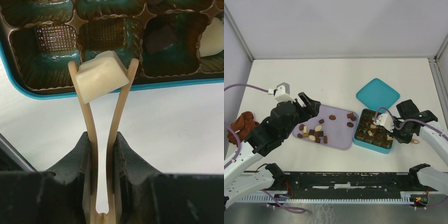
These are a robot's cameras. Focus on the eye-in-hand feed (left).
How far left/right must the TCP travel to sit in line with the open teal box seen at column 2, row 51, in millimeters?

Close to 60 mm left.

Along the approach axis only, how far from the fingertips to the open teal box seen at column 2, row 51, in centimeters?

Approx. 2.3 cm.

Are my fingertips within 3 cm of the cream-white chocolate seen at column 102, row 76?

Nope

